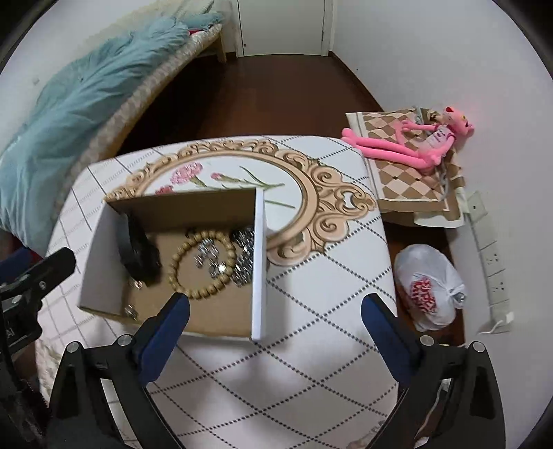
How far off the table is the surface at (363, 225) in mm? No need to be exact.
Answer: 0 mm.
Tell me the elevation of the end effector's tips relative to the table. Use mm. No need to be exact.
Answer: 80 mm.
